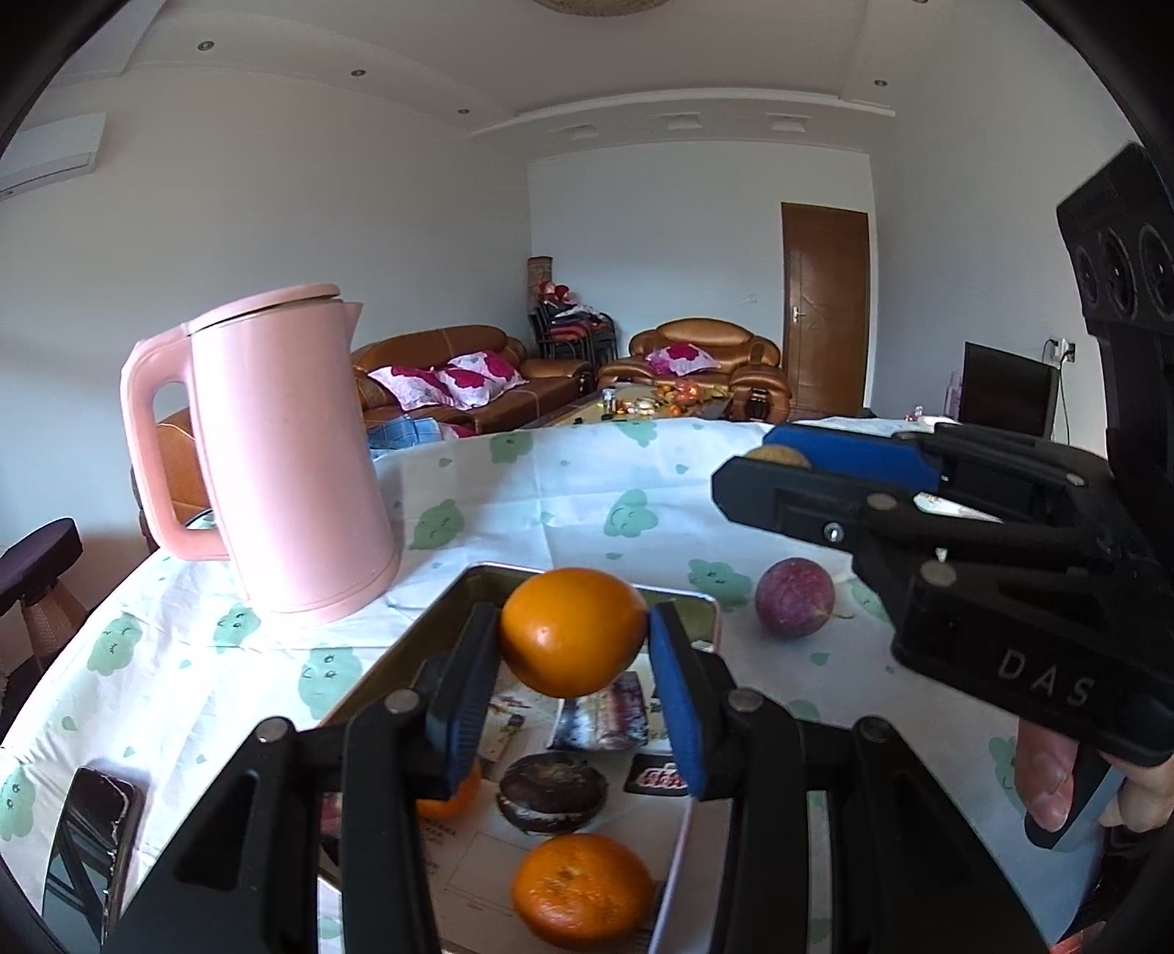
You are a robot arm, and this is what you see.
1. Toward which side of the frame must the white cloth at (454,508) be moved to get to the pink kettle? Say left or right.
left
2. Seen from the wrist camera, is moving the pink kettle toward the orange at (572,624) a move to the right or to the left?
right
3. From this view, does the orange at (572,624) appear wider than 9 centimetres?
no
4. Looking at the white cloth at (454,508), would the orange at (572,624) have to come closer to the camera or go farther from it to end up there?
farther
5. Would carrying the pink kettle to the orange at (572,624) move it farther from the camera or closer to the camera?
closer
